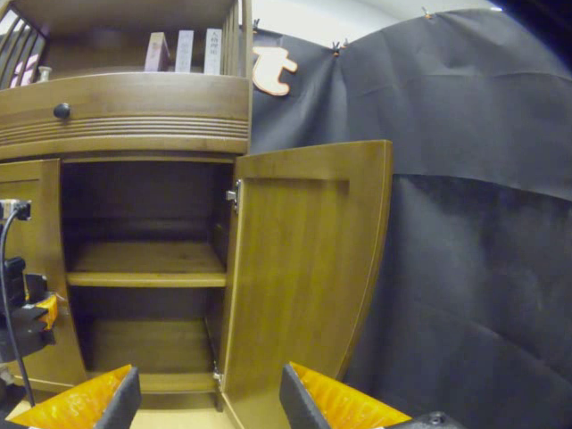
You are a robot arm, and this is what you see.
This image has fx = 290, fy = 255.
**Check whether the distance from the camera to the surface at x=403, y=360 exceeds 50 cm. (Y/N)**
Y

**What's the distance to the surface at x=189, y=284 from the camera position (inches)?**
17.1 in

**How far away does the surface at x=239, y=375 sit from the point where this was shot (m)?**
0.396 m

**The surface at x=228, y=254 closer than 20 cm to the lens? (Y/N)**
N

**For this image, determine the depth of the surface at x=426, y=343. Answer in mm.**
749 mm

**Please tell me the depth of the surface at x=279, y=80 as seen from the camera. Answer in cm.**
104.3 cm

